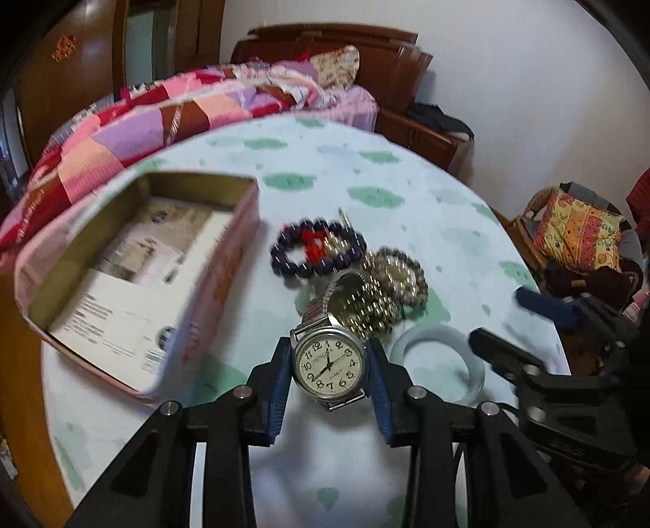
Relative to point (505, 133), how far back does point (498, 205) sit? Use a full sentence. The depth gap between point (505, 133) and the farther point (498, 205) is 32.9 cm.
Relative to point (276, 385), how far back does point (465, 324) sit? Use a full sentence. The depth gap between point (276, 385) and the farther point (465, 324) is 10.7 cm.
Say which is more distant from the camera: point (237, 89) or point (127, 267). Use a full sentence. Of point (237, 89) and point (127, 267), the more distant from the viewpoint is point (237, 89).
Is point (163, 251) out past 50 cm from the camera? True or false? false
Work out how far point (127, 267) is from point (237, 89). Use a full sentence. The distance of point (127, 267) from point (237, 89) is about 110.1 cm.
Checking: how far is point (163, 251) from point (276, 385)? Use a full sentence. distance from point (163, 251) to point (276, 385) is roughly 18.6 cm
